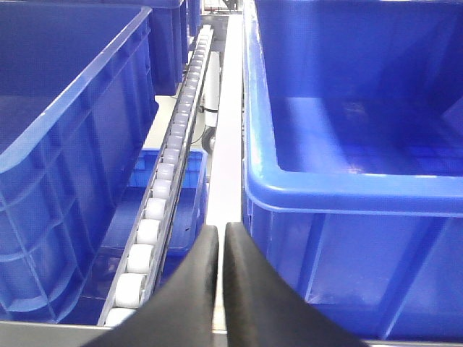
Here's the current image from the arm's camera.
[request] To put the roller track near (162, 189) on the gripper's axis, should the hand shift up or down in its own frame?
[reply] Down.
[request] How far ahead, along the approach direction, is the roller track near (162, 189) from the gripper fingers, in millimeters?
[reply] 256 mm.
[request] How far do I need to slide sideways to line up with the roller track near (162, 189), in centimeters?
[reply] 6.4 cm to the left.
